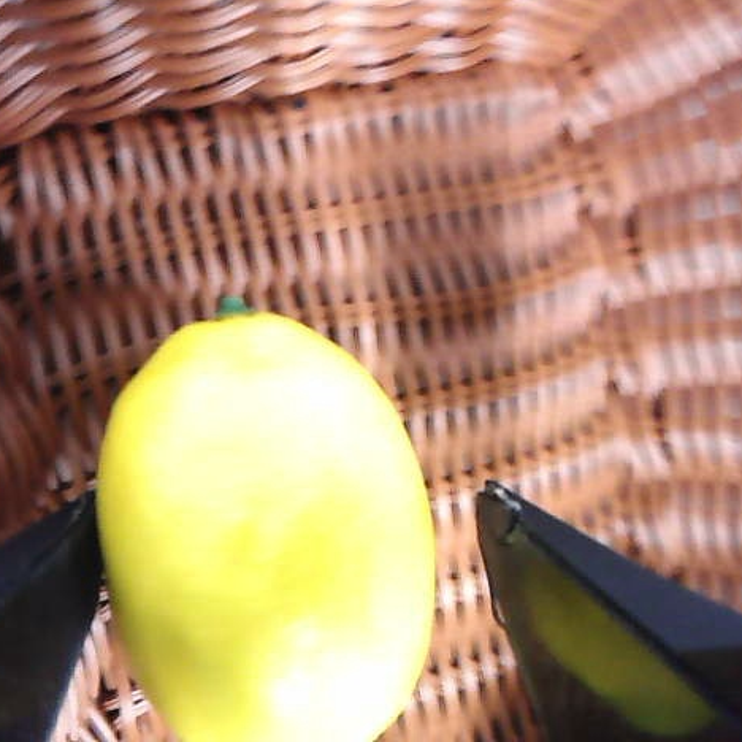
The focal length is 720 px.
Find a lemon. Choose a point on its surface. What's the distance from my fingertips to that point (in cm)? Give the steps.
Where the fingertips would meet: pixel (295, 507), depth ≈ 13.3 cm
Lemon: pixel (268, 528), depth ≈ 10.6 cm
Forward = object depth − fingertip depth = 10.6 − 13.3 = -2.7 cm
Right of the fingertips ≈ -0.4 cm
Down from the fingertips ≈ -0.2 cm
Straight-line distance = √(forward² + right² + down²) = √((-2.7)² + (-0.4)² + (-0.2)²) = 2.7 cm
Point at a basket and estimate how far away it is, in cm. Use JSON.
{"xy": [302, 172], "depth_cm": 16.3}
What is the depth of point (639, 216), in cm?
17.1
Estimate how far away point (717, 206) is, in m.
0.156
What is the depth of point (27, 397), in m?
0.146
